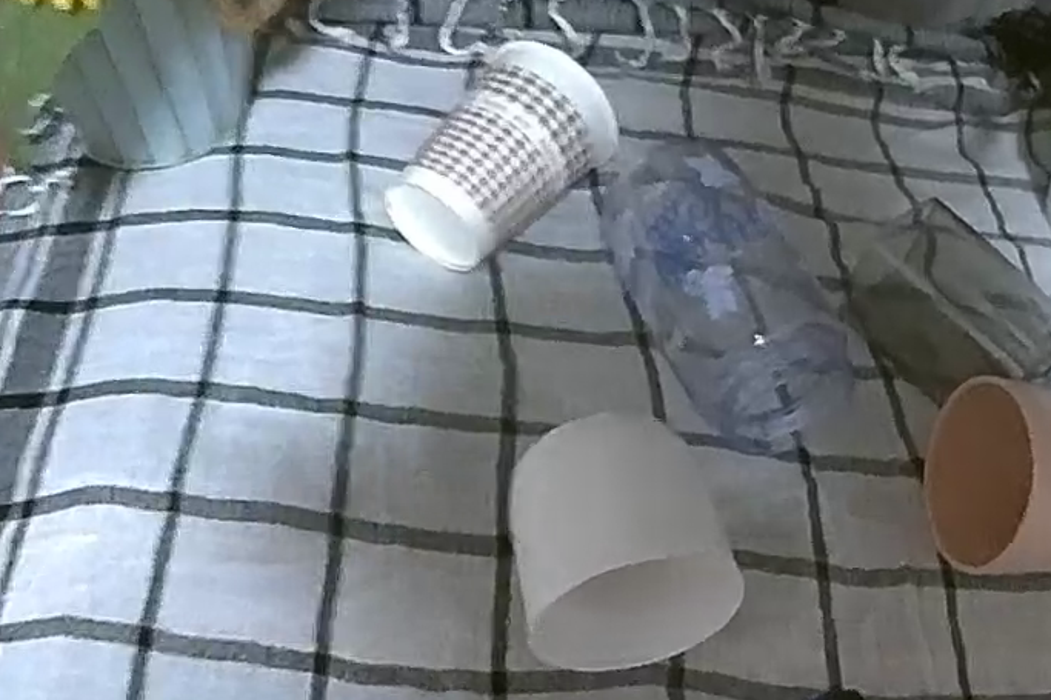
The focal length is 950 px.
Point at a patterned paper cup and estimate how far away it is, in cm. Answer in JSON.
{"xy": [533, 125], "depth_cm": 39.1}
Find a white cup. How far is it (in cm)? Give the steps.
Position in the image: (619, 536)
Endpoints: (515, 564), (717, 516)
Size in pixels = sqrt((717 - 515)^2 + (564 - 516)^2) = 208 px
Physical size ≈ 6.3 cm
Distance from the camera = focal length * physical size / size in pixels = 950 * 6.3 / 208 = 28.8 cm
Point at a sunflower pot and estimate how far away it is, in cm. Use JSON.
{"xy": [157, 91], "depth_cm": 42.4}
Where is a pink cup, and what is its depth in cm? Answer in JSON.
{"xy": [1037, 479], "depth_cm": 27.3}
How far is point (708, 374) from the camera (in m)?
0.336
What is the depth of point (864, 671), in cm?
30.3
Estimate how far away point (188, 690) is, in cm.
30.3
